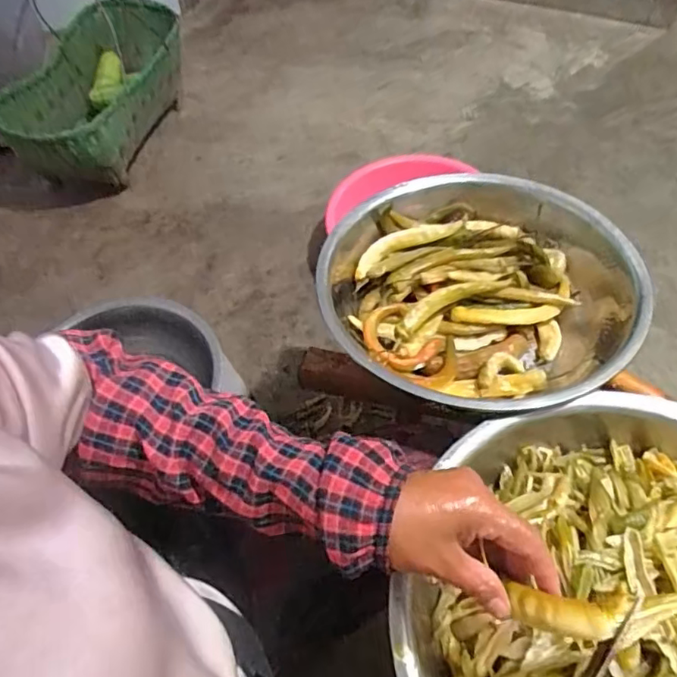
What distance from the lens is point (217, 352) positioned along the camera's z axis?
0.82 m

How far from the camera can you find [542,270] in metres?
0.68

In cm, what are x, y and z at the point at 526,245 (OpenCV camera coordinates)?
(22.9, -11.4, 68.3)

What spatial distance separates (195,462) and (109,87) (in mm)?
1349

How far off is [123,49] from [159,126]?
0.23 m

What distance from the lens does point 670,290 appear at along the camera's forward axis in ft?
3.85

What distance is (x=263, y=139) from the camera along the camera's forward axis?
4.907 ft

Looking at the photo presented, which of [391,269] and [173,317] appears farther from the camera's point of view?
[173,317]

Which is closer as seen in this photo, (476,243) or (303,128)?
(476,243)

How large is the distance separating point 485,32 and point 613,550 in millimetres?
1812

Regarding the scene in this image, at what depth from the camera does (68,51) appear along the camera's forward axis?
4.899 feet

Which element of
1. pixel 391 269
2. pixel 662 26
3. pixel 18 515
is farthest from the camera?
pixel 662 26

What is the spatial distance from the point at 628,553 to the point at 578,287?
344mm

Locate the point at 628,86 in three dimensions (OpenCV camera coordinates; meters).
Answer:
(0.830, -0.723, 1.604)

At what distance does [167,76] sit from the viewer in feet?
4.89

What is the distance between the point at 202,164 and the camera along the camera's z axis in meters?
1.39

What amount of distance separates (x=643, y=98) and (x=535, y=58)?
1.107 ft

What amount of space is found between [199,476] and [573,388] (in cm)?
33.5

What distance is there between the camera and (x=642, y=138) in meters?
1.44

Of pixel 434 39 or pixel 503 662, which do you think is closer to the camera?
pixel 503 662

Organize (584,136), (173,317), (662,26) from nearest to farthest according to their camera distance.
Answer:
1. (173,317)
2. (584,136)
3. (662,26)

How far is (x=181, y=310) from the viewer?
83.8cm

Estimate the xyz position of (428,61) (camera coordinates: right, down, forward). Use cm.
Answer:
(27.3, -84.0, 170.3)
